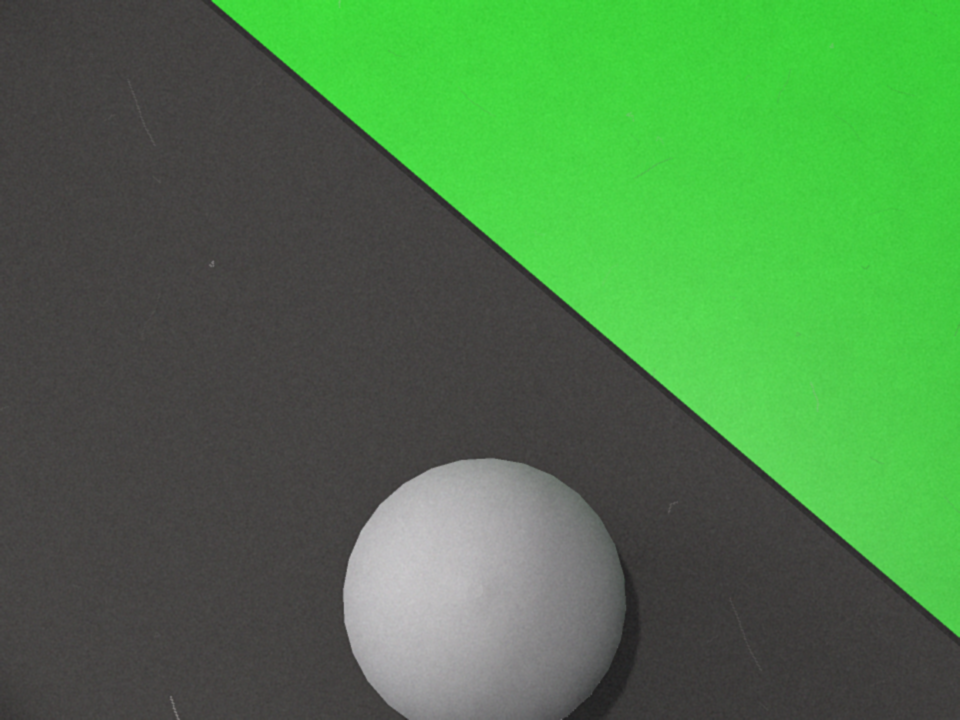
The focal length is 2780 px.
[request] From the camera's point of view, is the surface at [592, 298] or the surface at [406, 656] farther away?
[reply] surface at [592, 298]
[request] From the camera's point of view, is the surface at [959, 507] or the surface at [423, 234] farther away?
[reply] surface at [959, 507]
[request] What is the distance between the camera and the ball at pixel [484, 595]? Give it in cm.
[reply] 63.9
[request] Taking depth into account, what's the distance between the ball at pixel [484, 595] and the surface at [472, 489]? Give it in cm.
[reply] 2.8
